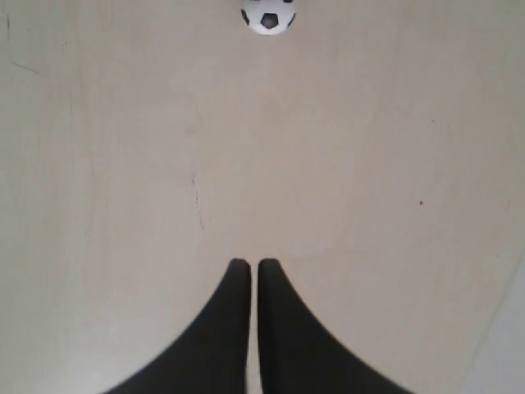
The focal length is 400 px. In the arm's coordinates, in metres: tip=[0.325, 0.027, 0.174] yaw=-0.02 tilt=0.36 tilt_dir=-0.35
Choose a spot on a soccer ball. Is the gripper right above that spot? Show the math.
Soccer ball: pixel (268, 16)
Going straight down, the gripper lands at: (167, 111)
Offset right in the picture ≈ 0.057 m
Offset up in the picture ≈ 0.061 m
Picture right, in the arm's axes = (cos(yaw), sin(yaw)) = (cos(-0.02), sin(-0.02)) = (1.000, -0.020)
Picture up, in the arm's axes = (-sin(yaw), cos(yaw)) = (0.020, 1.000)
Move = offset right × picture right + offset up × picture up = 0.057 × (1.000, -0.020) + 0.061 × (0.020, 1.000) = (0.058, 0.060) m
Goal = tip + move = (0.325, 0.027) + (0.058, 0.060) = (0.383, 0.087) m
Length of the move = √(0.058² + 0.060²) = 0.083 m
Lined up (within 0.02 m)? 0.083 ≥ 0.02, so no
